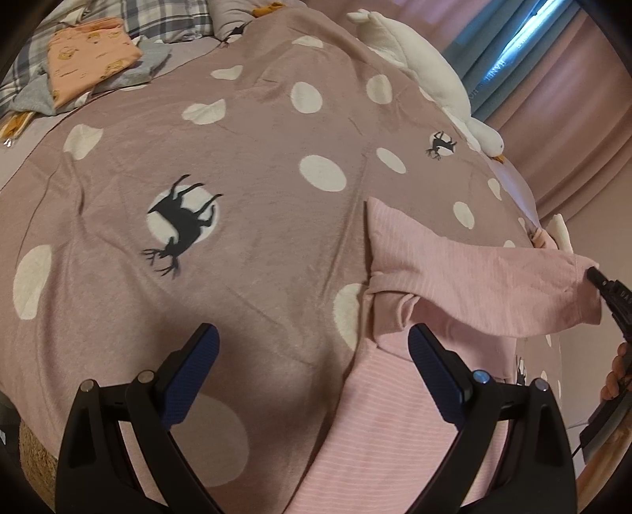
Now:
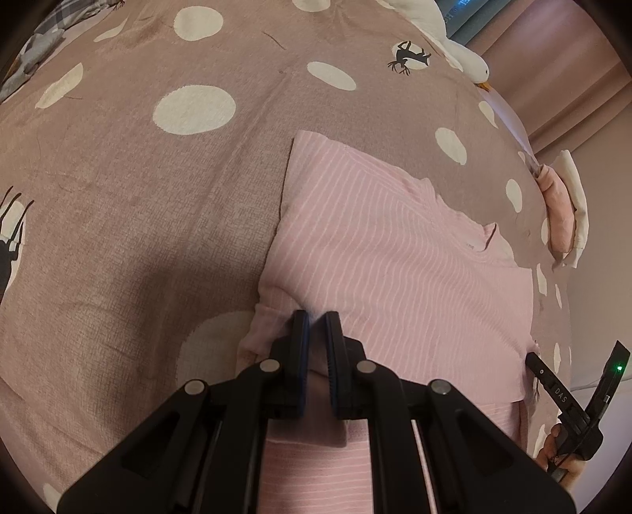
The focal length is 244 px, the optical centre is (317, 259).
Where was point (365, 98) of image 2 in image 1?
[411, 180]
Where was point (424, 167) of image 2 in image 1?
[444, 229]
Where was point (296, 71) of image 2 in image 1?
[371, 156]
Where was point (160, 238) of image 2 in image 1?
[324, 242]
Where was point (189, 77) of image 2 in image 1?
[313, 148]
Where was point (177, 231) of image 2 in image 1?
[332, 241]
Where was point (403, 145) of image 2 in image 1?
[432, 214]
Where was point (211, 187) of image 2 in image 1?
[345, 224]
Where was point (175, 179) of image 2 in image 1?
[326, 215]
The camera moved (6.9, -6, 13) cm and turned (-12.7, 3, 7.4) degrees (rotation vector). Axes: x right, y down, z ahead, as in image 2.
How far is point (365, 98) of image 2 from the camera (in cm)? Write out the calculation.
Same point in image 1: (411, 180)
Lens distortion: too large to triangulate
Depth ≈ 24.1 cm
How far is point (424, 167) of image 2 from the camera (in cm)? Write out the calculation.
Same point in image 1: (444, 229)
Lens distortion: too large to triangulate
Depth ≈ 23.7 cm
